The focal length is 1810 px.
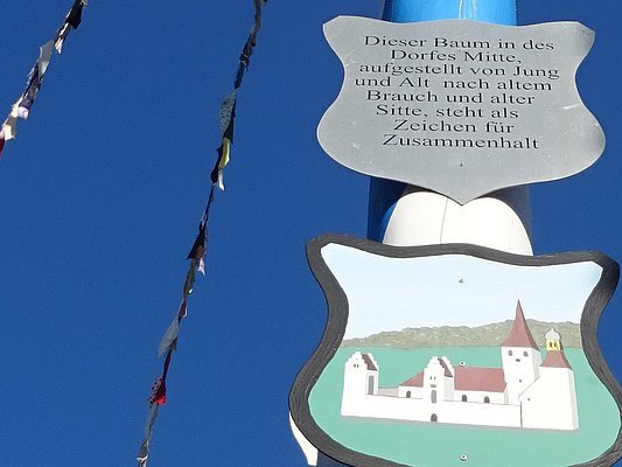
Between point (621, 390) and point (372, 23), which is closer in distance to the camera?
point (621, 390)

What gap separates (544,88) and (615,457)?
244 centimetres

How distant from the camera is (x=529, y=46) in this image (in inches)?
389

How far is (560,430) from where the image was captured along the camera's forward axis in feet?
26.6

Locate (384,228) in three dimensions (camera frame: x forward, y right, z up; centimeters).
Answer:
(949, 38, 3)

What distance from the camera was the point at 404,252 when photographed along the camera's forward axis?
8.72 metres

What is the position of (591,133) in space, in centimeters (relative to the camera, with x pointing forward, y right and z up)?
(941, 146, 52)

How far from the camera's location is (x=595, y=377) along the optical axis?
27.1 ft

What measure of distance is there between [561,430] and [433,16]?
2990mm

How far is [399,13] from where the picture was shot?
10.4 m

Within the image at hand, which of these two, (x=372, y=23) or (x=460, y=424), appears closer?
(x=460, y=424)

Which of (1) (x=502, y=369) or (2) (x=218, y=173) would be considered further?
(2) (x=218, y=173)

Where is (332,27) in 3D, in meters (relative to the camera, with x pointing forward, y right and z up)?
(10.00, 0.12, 1.14)

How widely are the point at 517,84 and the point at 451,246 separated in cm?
136

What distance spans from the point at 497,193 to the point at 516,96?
0.61 meters

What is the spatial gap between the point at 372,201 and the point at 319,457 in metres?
1.98

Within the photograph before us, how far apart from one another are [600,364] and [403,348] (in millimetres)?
915

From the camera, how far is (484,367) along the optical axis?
8.31 metres

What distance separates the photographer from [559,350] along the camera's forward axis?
27.4ft

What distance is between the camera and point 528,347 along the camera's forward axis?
8.37 meters

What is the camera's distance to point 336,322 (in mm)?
8466
